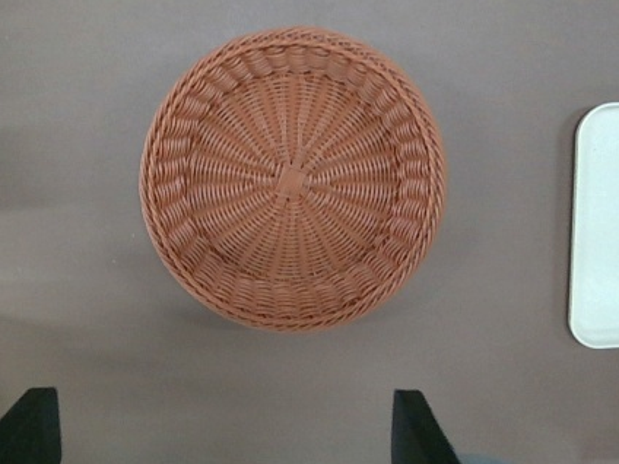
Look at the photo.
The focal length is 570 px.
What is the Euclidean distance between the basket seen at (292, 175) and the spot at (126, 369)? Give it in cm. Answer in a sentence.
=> As the crow flies, the basket seen at (292, 175) to the spot at (126, 369) is 28.8 cm.
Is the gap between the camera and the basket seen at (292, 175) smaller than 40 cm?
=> No.
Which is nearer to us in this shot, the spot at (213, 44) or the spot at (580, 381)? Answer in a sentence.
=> Between the spot at (213, 44) and the spot at (580, 381), the one closer to the camera is the spot at (213, 44).
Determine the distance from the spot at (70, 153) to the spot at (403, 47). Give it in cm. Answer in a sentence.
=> The estimated distance from the spot at (403, 47) to the spot at (70, 153) is 36.2 cm.
